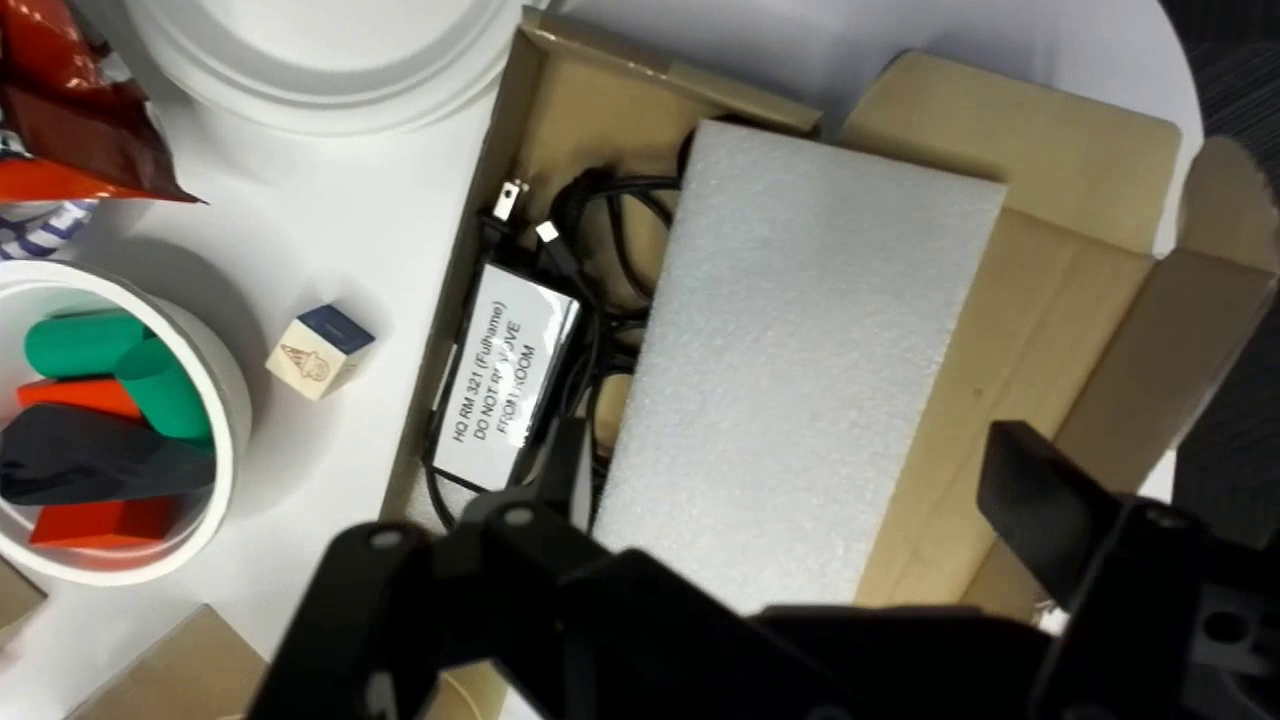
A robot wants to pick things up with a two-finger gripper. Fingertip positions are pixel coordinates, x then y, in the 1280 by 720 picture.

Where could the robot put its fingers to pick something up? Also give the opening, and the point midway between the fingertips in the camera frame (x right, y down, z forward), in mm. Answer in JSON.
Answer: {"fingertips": [[287, 314], [377, 379]], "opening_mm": 53, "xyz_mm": [-154, -7, 361]}

